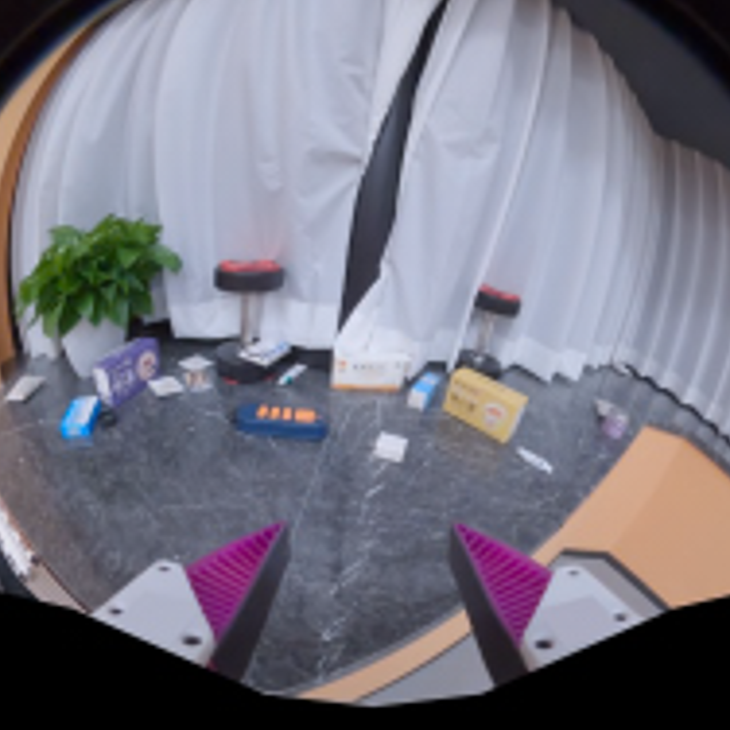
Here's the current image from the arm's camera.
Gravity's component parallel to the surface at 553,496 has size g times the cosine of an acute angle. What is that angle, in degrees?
90 degrees.
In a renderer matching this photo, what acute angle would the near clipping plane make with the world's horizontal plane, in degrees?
66 degrees.
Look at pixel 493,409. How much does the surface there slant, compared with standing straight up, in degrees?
1 degree.
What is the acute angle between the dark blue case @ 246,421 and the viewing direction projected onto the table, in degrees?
87 degrees.
